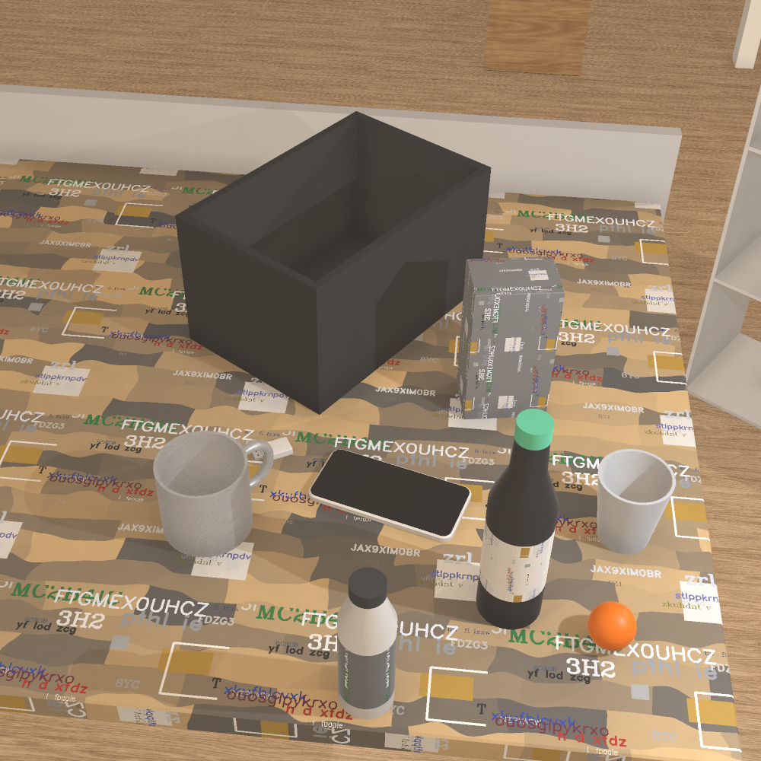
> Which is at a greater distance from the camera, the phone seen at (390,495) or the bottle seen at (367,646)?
The phone.
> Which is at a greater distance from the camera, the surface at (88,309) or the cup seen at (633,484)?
The surface at (88,309).
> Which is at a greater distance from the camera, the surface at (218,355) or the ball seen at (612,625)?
The surface at (218,355).
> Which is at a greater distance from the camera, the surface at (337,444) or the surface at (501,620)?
The surface at (337,444).
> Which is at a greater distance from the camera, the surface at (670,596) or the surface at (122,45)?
The surface at (122,45).
